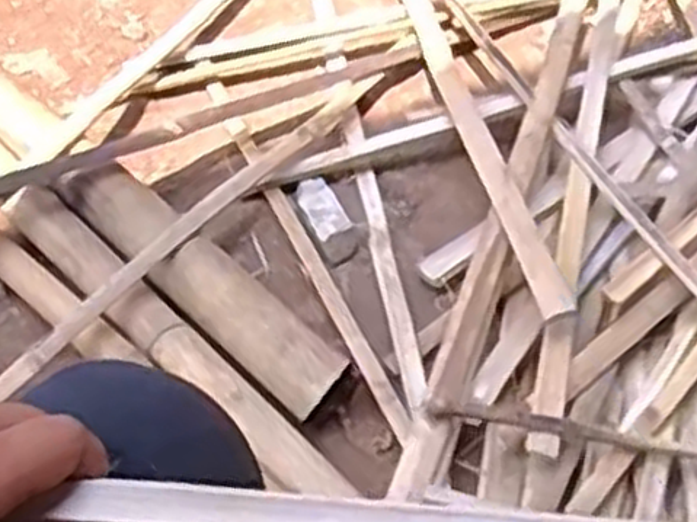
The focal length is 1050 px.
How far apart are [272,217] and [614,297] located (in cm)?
35.8

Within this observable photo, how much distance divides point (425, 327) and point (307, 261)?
132 millimetres

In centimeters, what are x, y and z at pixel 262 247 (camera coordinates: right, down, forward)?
(-9.3, -1.5, 111.6)

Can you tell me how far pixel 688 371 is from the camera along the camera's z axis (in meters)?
0.997

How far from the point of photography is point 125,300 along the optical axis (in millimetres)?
982

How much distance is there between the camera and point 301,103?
1.221 metres

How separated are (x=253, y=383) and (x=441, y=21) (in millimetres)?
605

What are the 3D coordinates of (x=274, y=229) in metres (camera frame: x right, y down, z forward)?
(-0.081, -0.035, 1.127)

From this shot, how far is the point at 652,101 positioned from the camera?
128.7 centimetres

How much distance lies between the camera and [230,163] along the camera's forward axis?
1214mm

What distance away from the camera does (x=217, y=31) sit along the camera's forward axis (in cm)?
135.6

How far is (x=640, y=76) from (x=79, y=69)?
68.9 cm

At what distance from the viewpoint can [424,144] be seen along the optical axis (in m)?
1.220

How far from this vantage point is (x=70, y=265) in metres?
1.048

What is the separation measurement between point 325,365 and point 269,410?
2.55 inches

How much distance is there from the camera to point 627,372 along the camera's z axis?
1011 millimetres

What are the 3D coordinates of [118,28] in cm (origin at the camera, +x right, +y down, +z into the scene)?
(-30.4, -30.6, 134.3)
